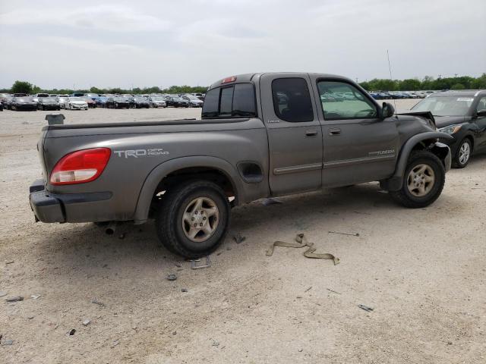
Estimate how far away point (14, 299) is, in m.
3.467
